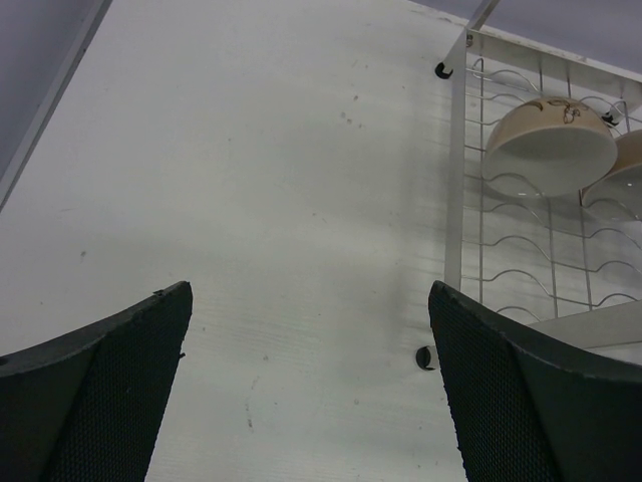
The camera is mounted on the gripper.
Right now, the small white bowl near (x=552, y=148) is 13 inches from the gripper tips.
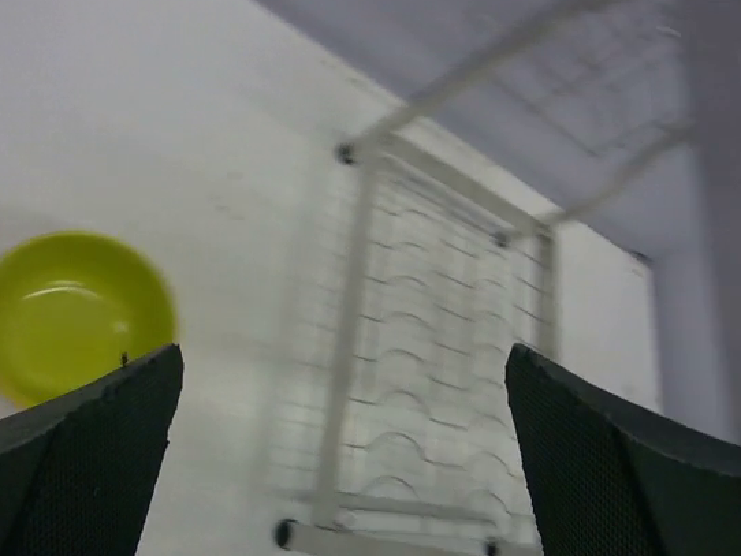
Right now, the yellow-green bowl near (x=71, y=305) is 11 inches from the gripper tips.
